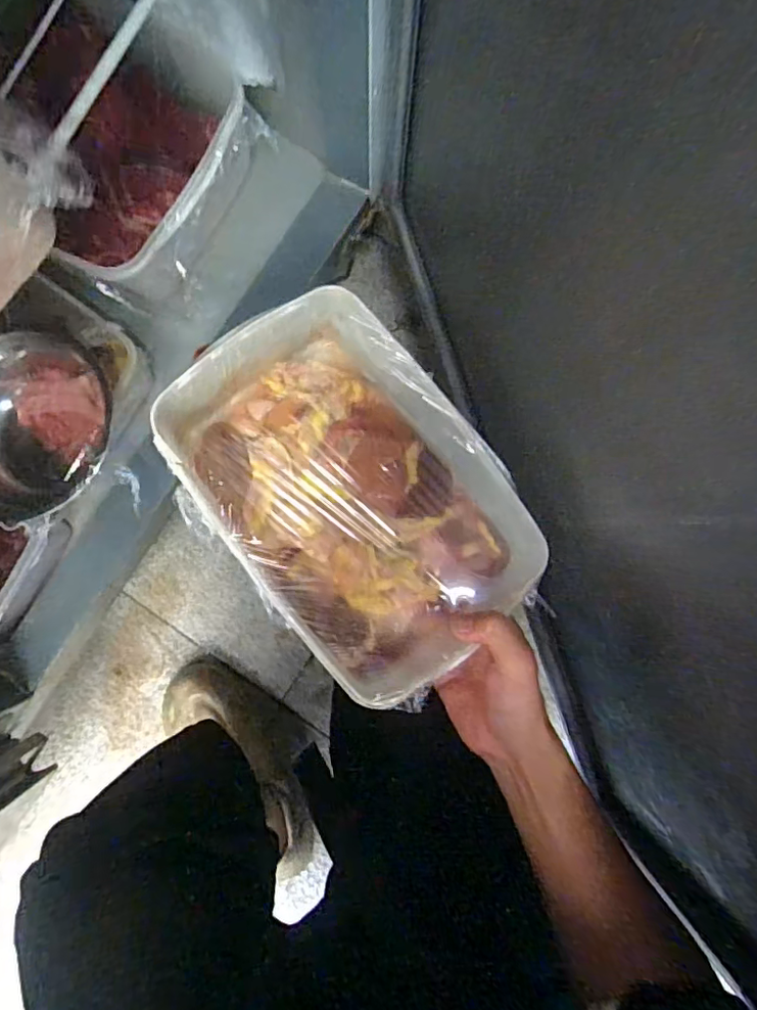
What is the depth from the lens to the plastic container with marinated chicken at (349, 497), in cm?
42.9
